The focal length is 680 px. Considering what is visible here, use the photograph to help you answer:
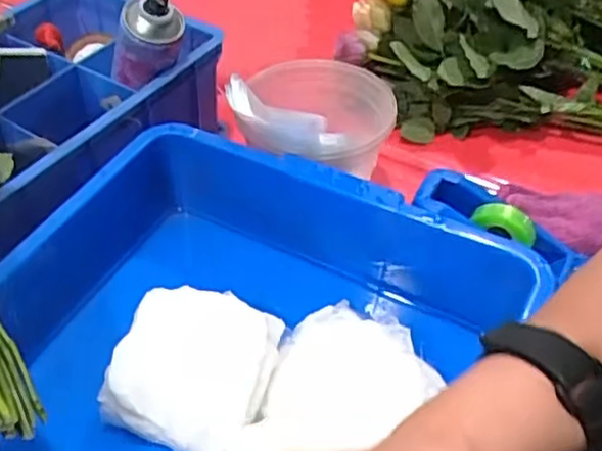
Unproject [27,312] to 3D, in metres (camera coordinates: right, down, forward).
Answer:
(-0.241, 0.077, 0.576)

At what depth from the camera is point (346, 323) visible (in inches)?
23.17

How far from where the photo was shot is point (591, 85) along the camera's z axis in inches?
36.02

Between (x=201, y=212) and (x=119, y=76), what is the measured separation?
17.8 cm

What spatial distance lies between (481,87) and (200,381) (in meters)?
0.539

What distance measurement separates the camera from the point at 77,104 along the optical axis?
2.622 feet

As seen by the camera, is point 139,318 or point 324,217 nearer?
point 139,318

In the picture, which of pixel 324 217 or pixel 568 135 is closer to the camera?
pixel 324 217

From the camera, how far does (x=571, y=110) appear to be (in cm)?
89.6

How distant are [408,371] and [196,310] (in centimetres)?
18.4

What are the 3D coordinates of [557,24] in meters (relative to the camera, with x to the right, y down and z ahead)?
(0.335, -0.263, 0.927)

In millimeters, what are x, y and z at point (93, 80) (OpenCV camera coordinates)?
(-234, -164, 749)

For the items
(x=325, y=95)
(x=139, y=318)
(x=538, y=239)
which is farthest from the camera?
(x=325, y=95)

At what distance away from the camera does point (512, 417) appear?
0.290 m

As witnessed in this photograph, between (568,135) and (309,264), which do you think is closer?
(309,264)

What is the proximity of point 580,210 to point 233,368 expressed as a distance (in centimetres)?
40.2

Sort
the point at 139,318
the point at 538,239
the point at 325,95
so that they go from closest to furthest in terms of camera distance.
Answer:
1. the point at 139,318
2. the point at 538,239
3. the point at 325,95

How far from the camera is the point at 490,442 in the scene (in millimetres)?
283

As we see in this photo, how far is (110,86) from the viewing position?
0.741 meters

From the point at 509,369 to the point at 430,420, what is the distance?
0.045 meters

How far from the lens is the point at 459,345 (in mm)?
651

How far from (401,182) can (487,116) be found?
17.0 centimetres

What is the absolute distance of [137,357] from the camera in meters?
0.561
